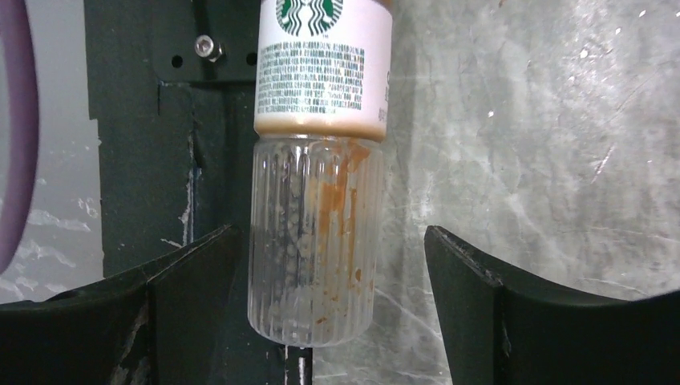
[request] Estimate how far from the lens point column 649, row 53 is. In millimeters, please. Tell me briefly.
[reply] Depth: 143 millimeters.
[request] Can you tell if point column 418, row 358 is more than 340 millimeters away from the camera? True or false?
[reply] False
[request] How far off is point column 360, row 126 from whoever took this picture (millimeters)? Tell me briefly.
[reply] That's 123 millimeters.
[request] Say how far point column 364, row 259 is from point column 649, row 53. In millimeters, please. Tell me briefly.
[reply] Around 146 millimeters.
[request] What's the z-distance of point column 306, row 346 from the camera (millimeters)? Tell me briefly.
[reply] Around 123 millimeters.
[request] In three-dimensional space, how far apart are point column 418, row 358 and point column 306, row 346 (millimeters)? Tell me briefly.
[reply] Straight line: 71 millimeters.
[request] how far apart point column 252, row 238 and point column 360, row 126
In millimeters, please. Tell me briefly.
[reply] Somewhere around 58 millimeters.
